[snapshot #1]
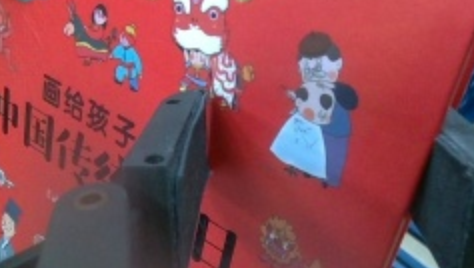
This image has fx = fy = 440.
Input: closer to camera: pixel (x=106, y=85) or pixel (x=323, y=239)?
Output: Pixel (x=323, y=239).
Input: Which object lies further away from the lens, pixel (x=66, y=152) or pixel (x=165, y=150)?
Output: Pixel (x=66, y=152).
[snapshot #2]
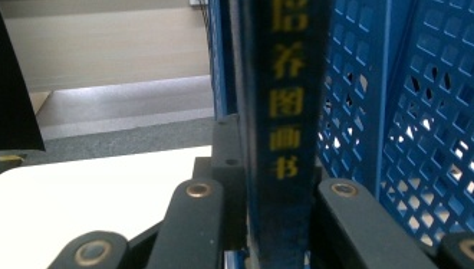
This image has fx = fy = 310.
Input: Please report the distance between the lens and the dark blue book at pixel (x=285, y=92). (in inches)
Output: 2.0 inches.
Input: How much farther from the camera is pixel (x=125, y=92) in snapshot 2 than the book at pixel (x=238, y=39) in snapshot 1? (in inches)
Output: 73.1 inches.
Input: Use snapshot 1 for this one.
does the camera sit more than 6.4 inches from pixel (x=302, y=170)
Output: No.
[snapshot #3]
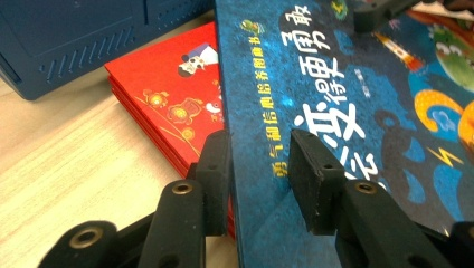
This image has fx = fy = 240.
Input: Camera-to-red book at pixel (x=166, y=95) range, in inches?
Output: 5.2 inches.
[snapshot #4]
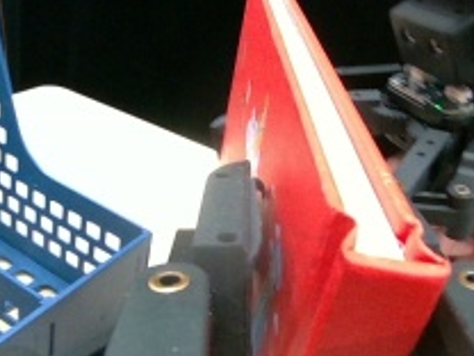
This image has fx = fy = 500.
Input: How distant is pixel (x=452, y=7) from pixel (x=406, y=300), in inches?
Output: 8.2 inches.
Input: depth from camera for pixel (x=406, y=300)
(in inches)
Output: 2.4 inches.
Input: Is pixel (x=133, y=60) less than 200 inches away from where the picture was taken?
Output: Yes.
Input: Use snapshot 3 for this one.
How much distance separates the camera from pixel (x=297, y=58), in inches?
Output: 6.1 inches.
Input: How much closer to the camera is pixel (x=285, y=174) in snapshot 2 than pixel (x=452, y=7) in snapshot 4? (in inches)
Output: 6.5 inches.
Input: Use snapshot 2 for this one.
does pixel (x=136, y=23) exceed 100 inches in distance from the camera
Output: No.
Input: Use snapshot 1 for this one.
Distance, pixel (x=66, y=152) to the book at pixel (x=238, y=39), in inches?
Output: 3.7 inches.
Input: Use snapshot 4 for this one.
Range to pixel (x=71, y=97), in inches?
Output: 26.9 inches.
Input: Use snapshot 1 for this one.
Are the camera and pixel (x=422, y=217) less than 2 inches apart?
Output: No.
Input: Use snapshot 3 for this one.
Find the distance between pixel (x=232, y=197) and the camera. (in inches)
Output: 3.6 inches.
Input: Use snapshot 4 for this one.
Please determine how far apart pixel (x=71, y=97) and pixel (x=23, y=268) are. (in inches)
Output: 13.9 inches.
